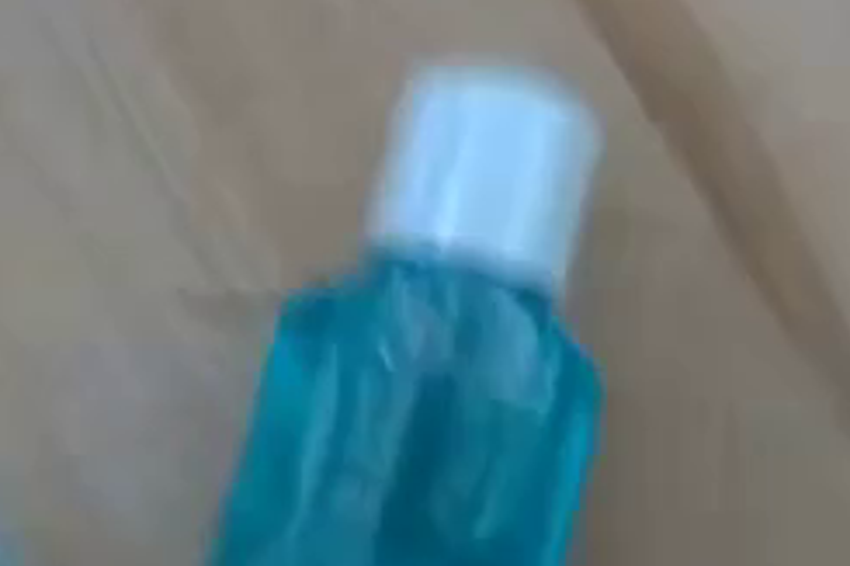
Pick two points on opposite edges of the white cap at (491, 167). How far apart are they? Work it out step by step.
Actual size ~ 2.4 cm
Endpoints: (389, 138), (589, 196)
Size in pixels = sqrt((589 - 389)**2 + (196 - 138)**2) = 208 px
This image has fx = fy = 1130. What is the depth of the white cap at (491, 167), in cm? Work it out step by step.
Distance = focal length * actual size / size in pixels = 1130 * 2.4 / 208 = 13.0 cm
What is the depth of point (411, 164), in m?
0.130
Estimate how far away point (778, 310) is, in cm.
13.2
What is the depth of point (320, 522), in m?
0.115
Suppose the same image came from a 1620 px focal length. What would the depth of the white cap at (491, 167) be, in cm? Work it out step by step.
Distance = focal length * actual size / size in pixels = 1620 * 2.4 / 208 = 18.7 cm
